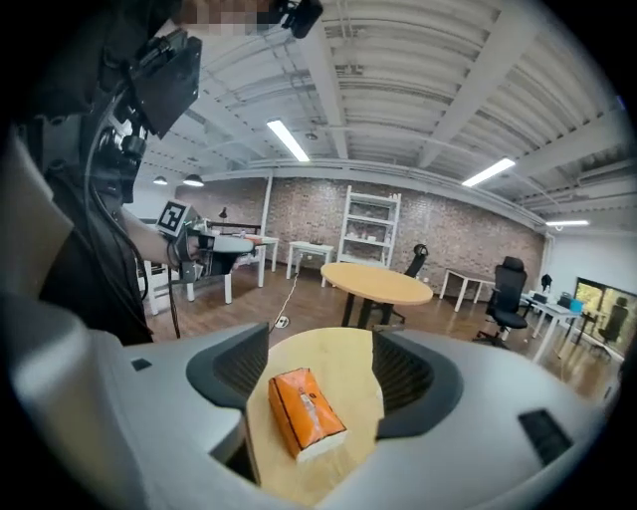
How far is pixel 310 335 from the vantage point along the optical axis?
0.478 meters

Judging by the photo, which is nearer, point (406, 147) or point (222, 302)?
point (222, 302)

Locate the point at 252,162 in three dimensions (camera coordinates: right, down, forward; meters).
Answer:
(-1.712, -2.266, 3.326)

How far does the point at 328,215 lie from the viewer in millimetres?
3502

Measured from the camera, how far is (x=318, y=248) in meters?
2.753

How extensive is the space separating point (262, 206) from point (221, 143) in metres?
1.879

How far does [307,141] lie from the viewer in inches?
112.71

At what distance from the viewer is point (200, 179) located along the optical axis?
299.4cm

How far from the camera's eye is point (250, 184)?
3960 millimetres

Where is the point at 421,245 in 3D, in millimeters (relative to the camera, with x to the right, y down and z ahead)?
(1285, -76, 1678)

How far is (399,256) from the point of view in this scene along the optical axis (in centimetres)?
316.7

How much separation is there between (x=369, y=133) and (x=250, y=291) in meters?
3.404

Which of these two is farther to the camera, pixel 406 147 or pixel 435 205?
pixel 435 205

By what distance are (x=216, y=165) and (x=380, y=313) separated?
18.888 feet

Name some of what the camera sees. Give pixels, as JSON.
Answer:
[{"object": "tissue box", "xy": [304, 413]}]

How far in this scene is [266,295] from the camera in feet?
7.045

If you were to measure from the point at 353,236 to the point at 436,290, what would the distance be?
2450 mm

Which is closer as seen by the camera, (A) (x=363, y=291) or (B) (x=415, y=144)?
(A) (x=363, y=291)
